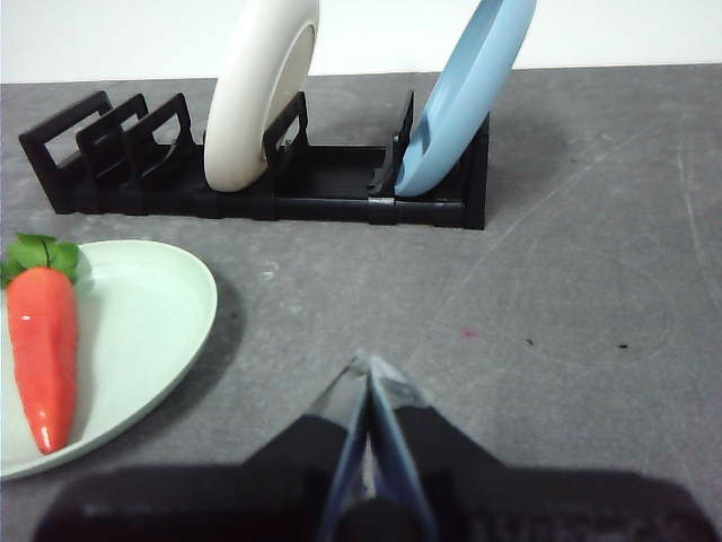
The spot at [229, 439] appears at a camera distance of 27.2 cm.
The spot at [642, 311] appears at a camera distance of 32.3 cm.
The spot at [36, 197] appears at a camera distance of 51.5 cm.
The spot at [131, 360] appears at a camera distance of 32.0 cm.
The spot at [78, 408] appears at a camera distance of 29.5 cm.
